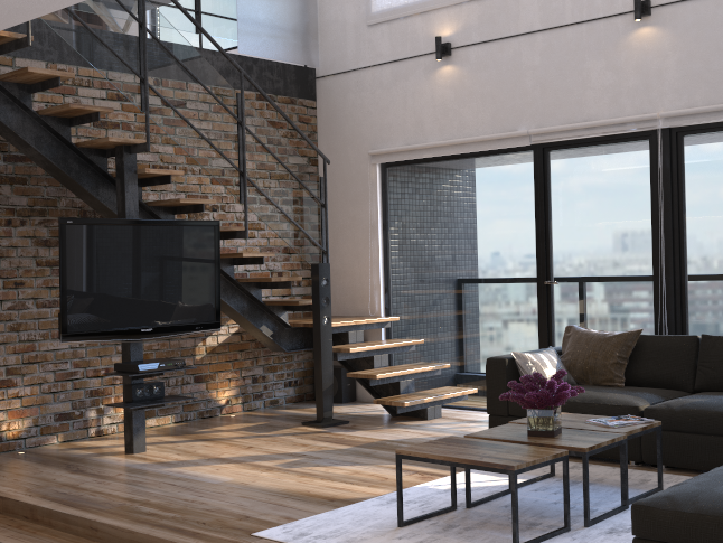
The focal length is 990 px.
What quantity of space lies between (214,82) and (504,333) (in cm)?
288

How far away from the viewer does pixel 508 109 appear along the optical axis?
749 centimetres

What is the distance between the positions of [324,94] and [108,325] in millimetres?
3463

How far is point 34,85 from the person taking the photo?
20.6 ft

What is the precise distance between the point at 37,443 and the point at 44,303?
0.96 meters

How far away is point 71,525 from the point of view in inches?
194

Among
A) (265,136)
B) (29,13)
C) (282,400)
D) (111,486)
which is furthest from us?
(282,400)

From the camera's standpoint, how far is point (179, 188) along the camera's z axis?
25.5 feet

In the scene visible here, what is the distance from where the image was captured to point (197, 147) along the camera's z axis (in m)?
6.71

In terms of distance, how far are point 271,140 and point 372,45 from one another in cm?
173

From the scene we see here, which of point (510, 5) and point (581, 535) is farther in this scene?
point (510, 5)

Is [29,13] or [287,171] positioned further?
[287,171]

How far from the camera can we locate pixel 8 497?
5355 mm

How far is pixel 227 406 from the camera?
810cm

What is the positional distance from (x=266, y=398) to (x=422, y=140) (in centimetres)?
252

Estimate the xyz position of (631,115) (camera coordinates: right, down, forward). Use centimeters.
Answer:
(187, -108, 680)

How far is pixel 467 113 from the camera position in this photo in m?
7.76

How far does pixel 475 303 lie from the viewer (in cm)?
784

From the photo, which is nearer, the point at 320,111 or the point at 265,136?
the point at 265,136

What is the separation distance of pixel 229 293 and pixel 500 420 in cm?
245

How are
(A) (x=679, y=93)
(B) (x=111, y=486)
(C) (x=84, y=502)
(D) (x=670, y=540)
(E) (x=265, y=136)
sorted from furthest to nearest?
(E) (x=265, y=136) > (A) (x=679, y=93) > (B) (x=111, y=486) > (C) (x=84, y=502) > (D) (x=670, y=540)

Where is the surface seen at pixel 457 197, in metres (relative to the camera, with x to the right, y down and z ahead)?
(0.77, -0.59, 7.93)

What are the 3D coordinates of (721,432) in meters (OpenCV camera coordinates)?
(1.90, 0.85, 5.17)
